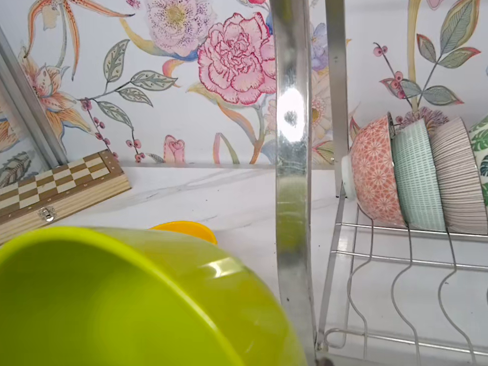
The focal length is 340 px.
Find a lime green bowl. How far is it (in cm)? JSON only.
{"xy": [32, 326], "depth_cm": 11.6}
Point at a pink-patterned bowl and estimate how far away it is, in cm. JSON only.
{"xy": [373, 168], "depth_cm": 32.0}
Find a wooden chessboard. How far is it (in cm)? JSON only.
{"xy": [19, 208], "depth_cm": 49.6}
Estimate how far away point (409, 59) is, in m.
0.492
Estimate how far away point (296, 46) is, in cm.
18.4
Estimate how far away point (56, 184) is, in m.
0.542
